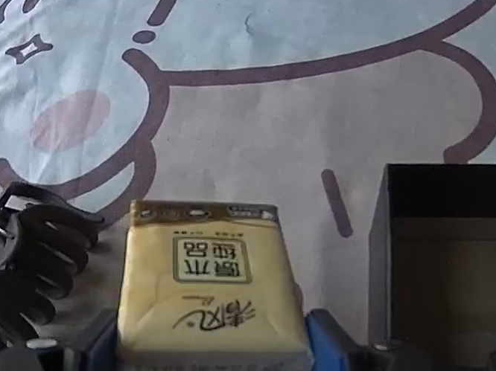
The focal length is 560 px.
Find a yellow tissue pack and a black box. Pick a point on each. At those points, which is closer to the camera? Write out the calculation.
Yellow tissue pack: pixel (209, 318), depth ≈ 12.9 cm
Black box: pixel (478, 254), depth ≈ 23.5 cm
Comparison: 12.9 < 23.5
Answer: yellow tissue pack
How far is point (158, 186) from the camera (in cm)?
28.6
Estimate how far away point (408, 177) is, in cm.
19.6
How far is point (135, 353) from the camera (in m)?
0.122
